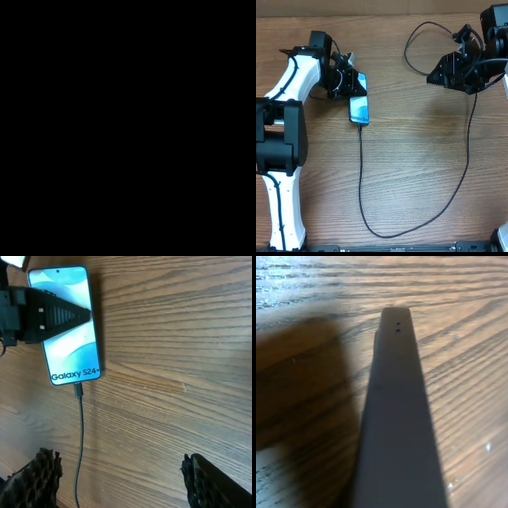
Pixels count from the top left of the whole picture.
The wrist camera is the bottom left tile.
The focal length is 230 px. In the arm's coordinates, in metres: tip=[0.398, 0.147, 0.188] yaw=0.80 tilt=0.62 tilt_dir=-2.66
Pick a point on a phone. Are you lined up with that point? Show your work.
Phone: at (69, 339)
Going straight down, the gripper lands at: (226, 378)
Offset right in the picture: about -0.199 m
Offset up in the picture: about 0.035 m
Picture right, in the arm's axes = (cos(yaw), sin(yaw)) = (cos(0.80), sin(0.80)) = (0.697, 0.717)
Picture up, in the arm's axes = (-sin(yaw), cos(yaw)) = (-0.717, 0.697)
Move = offset right * picture right + offset up * picture up = -0.199 * (0.697, 0.717) + 0.035 * (-0.717, 0.697) = (-0.164, -0.118) m
Goal = tip + move = (0.398, 0.147) + (-0.164, -0.118) = (0.234, 0.029) m
Length of the move = sqrt((-0.164)^2 + (-0.118)^2) = 0.202 m
Lined up (within 0.02 m)? 0.202 >= 0.02, so no
